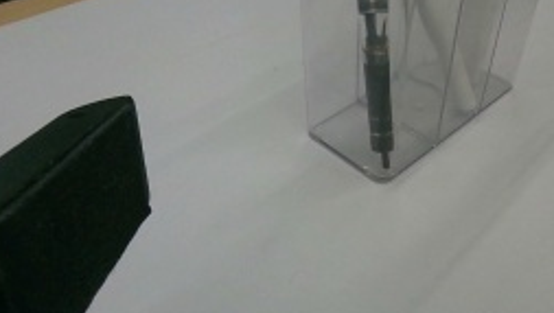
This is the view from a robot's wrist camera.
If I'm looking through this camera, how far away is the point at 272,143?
262 millimetres
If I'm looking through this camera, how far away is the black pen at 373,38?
186 millimetres
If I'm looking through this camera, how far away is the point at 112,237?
85 millimetres
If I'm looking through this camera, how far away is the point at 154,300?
197 millimetres
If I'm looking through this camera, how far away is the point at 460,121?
252 millimetres
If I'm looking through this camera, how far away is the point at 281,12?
385 millimetres
